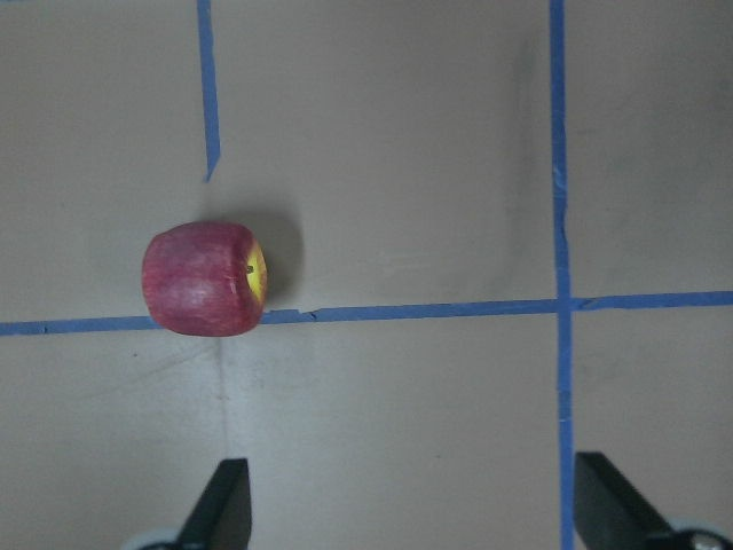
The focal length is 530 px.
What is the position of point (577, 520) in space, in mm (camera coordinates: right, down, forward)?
(57, 67, 145)

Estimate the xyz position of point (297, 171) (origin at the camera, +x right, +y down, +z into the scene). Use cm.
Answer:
(-5.1, -7.3, 37.7)

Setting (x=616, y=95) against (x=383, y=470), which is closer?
(x=616, y=95)

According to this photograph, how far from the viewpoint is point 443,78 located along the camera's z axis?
36.6 cm

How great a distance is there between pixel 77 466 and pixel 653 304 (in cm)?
44.3

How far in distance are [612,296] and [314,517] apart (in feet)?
0.89

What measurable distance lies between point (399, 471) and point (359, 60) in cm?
29.7

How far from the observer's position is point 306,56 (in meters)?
0.37

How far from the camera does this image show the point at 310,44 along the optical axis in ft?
1.21

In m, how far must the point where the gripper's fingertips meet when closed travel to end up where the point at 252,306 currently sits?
0.20

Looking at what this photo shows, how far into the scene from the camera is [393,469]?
1.298ft

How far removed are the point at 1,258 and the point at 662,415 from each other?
497mm

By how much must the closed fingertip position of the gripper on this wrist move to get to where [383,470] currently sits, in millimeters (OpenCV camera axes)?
(-1, 88, 236)

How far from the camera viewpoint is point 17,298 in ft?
1.29

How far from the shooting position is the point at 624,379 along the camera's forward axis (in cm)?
38.2

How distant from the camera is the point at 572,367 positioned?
1.256 feet

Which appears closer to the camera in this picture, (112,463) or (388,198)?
(388,198)

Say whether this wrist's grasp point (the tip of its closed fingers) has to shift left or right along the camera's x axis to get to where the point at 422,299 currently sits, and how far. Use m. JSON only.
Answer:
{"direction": "right", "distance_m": 0.026}

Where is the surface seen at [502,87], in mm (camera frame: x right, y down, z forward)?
(91, -129, 365)

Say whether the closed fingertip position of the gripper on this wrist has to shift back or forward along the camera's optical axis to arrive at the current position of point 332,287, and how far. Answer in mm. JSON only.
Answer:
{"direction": "forward", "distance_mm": 224}

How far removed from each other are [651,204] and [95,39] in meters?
0.41

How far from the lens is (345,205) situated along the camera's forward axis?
1.239ft

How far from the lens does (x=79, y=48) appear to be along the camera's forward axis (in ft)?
1.23

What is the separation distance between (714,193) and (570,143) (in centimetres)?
10.5
